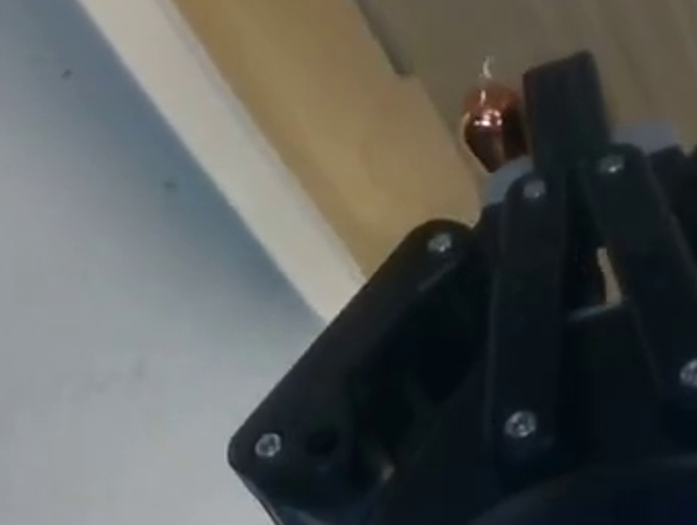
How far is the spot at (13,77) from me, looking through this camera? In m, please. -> 0.478 m
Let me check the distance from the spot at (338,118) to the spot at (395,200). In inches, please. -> 1.8 in
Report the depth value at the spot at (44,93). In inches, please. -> 19.0 in
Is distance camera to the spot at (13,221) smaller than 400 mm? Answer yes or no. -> no
